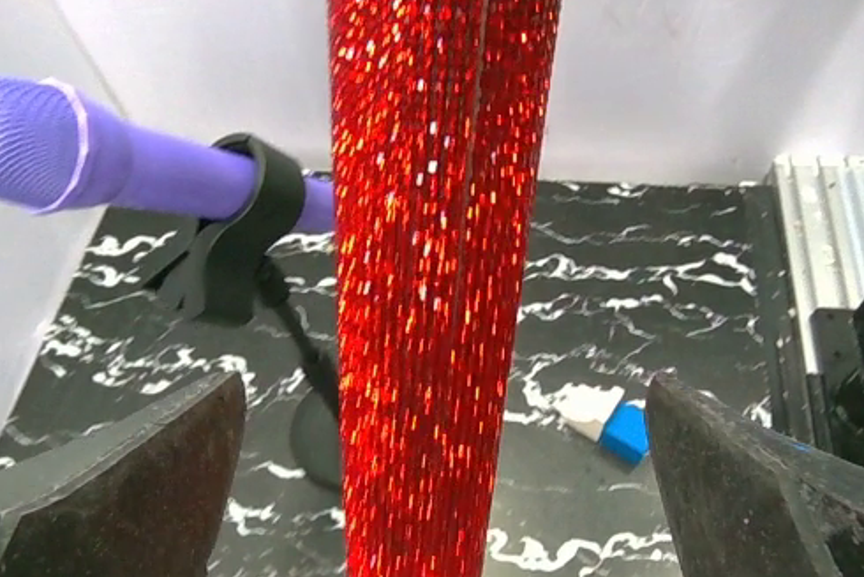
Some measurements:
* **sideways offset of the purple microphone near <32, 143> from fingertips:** 5.7 inches left
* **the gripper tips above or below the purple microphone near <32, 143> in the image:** below
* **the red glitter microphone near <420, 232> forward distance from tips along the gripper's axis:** 0.4 inches
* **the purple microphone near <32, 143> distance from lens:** 9.3 inches
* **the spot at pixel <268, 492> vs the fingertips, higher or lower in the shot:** lower
